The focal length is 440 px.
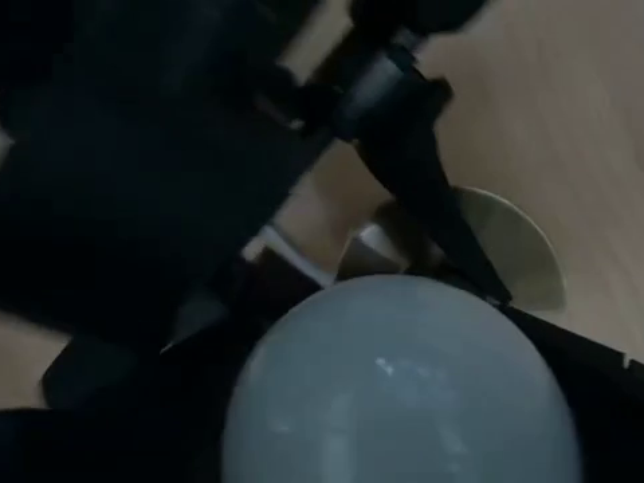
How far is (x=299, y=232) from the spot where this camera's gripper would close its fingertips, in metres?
0.117

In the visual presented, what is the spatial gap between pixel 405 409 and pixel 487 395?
0.49 inches

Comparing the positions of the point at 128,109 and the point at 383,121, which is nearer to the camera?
the point at 128,109

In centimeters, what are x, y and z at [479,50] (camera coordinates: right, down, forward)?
(6.7, -8.1, 18.2)

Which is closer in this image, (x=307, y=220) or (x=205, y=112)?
(x=205, y=112)

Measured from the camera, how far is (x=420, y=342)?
0.065 metres

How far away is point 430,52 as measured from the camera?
190 millimetres

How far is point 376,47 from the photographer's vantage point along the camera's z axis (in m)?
0.111

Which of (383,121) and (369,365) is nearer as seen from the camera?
(369,365)

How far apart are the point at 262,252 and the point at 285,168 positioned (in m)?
0.120

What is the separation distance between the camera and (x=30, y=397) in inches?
12.12

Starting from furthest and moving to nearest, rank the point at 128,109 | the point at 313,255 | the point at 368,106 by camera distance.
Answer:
the point at 313,255
the point at 368,106
the point at 128,109

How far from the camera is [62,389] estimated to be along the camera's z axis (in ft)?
0.436

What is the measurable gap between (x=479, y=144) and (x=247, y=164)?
15.0 centimetres

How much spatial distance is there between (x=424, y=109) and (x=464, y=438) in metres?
0.078

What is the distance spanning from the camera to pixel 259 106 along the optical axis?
2.38 inches

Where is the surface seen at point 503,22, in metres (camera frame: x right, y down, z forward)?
(0.076, -0.091, 0.178)

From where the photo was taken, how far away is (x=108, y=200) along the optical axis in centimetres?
6.1

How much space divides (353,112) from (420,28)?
0.027 m

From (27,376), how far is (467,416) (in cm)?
34.0

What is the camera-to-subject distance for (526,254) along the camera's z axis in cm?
18.4

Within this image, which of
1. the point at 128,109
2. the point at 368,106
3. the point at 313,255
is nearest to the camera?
the point at 128,109

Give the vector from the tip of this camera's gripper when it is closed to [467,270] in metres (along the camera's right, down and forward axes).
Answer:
(0.033, -0.010, 0.030)

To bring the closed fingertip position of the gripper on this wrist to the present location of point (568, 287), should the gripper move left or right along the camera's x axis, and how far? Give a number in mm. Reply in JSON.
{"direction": "right", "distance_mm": 91}

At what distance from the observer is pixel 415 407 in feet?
0.202

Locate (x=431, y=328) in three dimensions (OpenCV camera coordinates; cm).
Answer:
(1.7, 1.3, 6.6)

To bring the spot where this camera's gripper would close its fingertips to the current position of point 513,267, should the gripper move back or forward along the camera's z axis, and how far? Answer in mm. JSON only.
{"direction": "forward", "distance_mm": 78}
